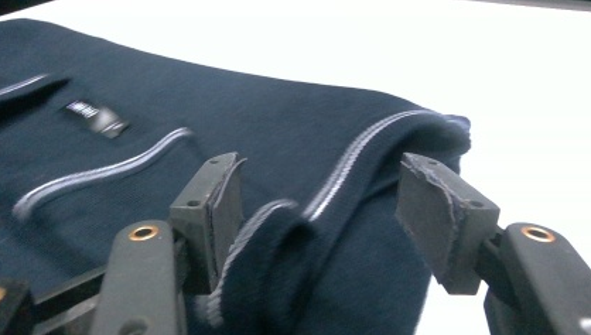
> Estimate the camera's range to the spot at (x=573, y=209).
roughly 16.6 centimetres
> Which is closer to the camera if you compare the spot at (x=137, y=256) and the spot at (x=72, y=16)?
the spot at (x=137, y=256)
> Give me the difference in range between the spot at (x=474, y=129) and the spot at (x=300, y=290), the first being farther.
roughly 9.4 centimetres
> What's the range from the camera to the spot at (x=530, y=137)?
roughly 20.9 centimetres
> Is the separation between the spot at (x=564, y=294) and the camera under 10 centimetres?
yes
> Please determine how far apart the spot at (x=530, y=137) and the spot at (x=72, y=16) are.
roughly 54.8 centimetres
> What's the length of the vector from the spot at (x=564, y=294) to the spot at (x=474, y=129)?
roughly 18.9 centimetres
